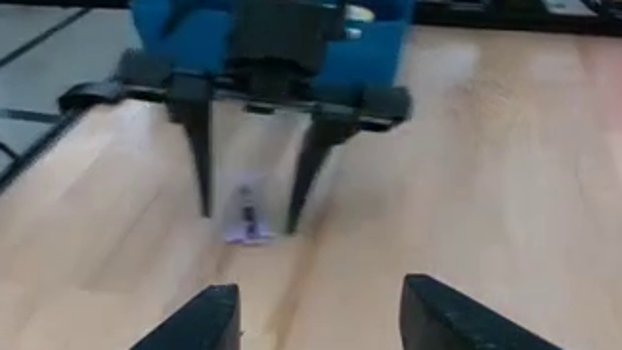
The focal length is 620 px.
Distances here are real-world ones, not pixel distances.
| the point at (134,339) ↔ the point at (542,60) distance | 18.8 inches. |
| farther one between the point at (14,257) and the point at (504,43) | The point at (504,43). |
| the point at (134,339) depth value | 12.6 inches. |
